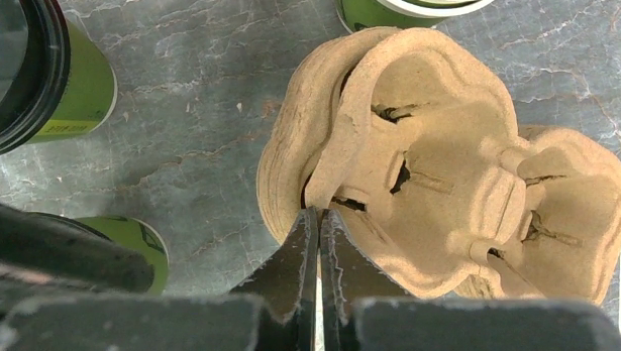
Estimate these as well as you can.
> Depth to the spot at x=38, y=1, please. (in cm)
17.3 cm.
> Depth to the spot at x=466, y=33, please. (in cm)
30.1 cm.
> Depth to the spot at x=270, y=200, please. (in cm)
17.0 cm.
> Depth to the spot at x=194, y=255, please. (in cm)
29.2 cm.
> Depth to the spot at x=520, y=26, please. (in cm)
30.4 cm.
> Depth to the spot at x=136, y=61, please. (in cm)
28.4 cm.
